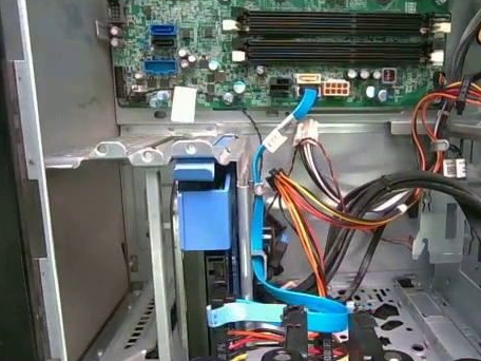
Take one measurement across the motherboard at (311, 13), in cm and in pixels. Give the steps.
True size ~ 24.4 cm
Edge pixels: (109, 13), (446, 13)
Size in pixels = 446 - 109 = 337 px
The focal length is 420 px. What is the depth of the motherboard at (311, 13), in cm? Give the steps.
Distance = focal length * true size / size in pixels = 420 * 24.4 / 337 = 30.4 cm
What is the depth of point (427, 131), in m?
0.311
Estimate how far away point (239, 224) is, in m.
0.193
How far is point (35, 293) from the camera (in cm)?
16.6
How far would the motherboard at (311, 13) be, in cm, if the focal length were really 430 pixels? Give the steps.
Distance = focal length * true size / size in pixels = 430 * 24.4 / 337 = 31.1 cm
